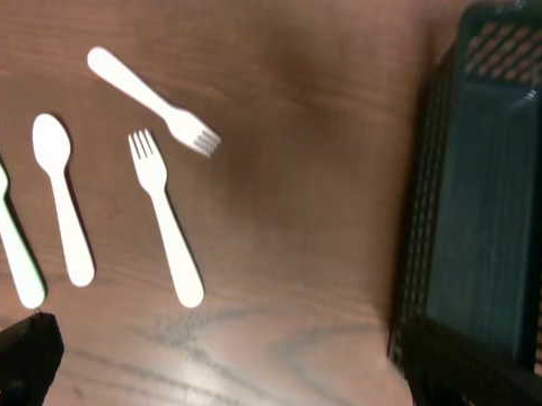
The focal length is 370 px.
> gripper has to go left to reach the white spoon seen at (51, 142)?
Yes
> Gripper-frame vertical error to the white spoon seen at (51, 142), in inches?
Down 1 inch
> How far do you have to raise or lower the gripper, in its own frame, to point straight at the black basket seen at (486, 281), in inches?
Down 5 inches
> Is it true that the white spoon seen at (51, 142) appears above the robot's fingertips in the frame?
Yes
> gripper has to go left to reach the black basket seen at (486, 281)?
No
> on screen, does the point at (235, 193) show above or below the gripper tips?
Above
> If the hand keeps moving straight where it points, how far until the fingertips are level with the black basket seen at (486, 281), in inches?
7 inches
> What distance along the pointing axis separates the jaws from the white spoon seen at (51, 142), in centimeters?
26 centimeters
